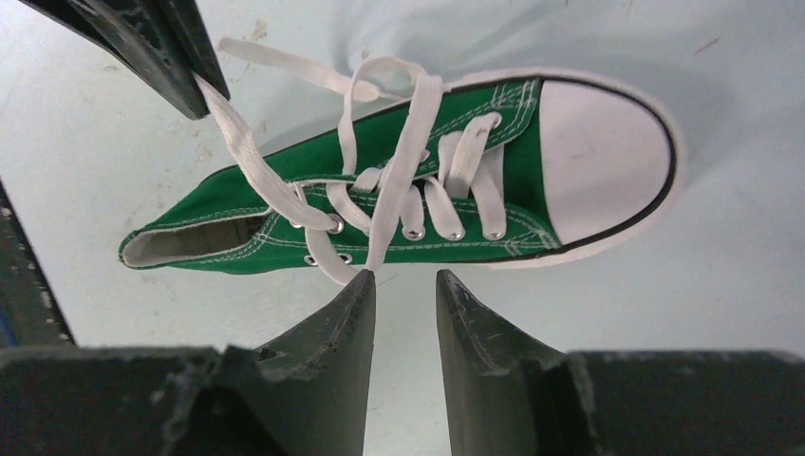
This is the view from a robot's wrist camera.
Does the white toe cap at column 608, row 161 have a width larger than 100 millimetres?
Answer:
no
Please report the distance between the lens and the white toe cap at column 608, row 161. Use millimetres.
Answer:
162 millimetres
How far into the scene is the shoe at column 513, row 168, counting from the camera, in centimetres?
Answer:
17.0 centimetres
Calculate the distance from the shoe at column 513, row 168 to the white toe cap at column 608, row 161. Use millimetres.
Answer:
37 millimetres
